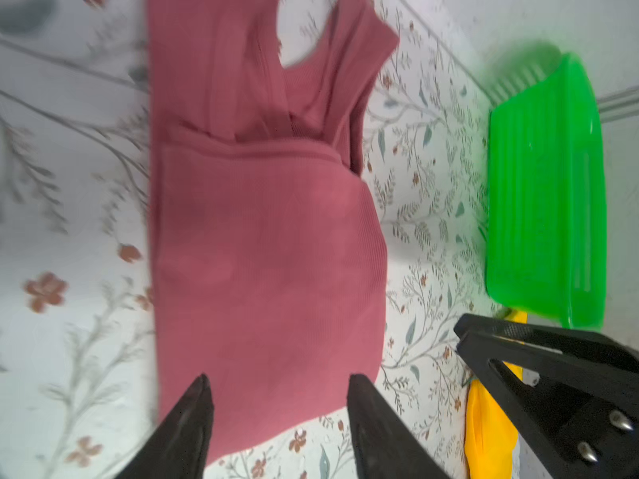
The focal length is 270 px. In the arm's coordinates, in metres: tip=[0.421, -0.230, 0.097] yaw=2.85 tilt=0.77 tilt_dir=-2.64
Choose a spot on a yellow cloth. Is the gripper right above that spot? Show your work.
Yellow cloth: at (487, 423)
Where the gripper would land: (214, 332)
Gap right in the image: about 0.370 m
Gap up in the image: about -0.170 m
Image right, in the arm's axes = (cos(yaw), sin(yaw)) = (cos(2.85), sin(2.85)) = (-0.958, 0.287)
Image up, in the arm's axes = (-sin(yaw), cos(yaw)) = (-0.287, -0.958)
Move = gap right * image right + gap up * image up = 0.370 * (-0.958, 0.287) + (-0.170) * (-0.287, -0.958) = (-0.306, 0.269) m
Target = tip + move = (0.421, -0.230) + (-0.306, 0.269) = (0.115, 0.039) m
Distance to move = sqrt((-0.306)^2 + 0.269^2) = 0.407 m
Lined up (within 0.02 m)? 0.407 >= 0.02, so no
